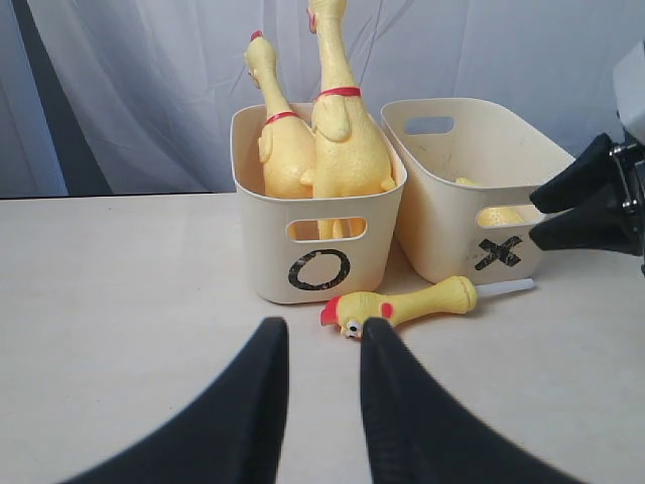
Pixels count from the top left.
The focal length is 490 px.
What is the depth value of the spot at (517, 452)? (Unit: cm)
6.7 cm.

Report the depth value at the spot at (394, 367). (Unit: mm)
91 mm.

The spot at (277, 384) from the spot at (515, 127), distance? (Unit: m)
0.638 m.

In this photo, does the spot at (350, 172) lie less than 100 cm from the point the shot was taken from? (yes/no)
Yes.

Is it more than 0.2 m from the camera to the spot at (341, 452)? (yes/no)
Yes.

